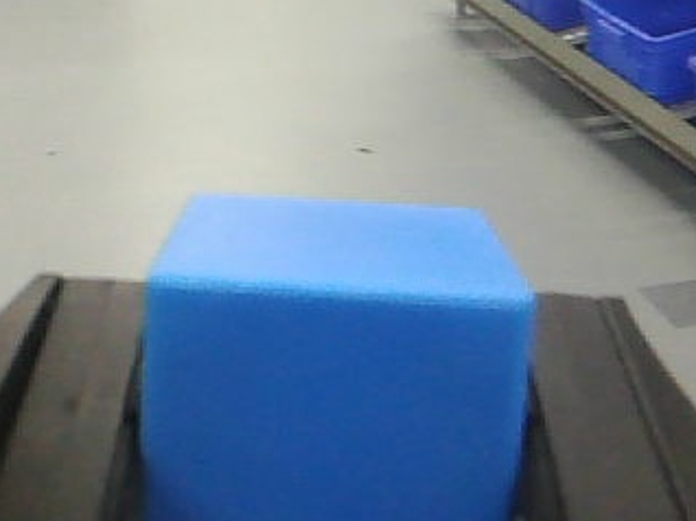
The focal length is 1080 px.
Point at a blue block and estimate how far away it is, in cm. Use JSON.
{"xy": [338, 346], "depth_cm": 9.3}
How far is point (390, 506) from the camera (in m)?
0.098
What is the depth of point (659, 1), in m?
2.454
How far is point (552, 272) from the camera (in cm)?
198.6
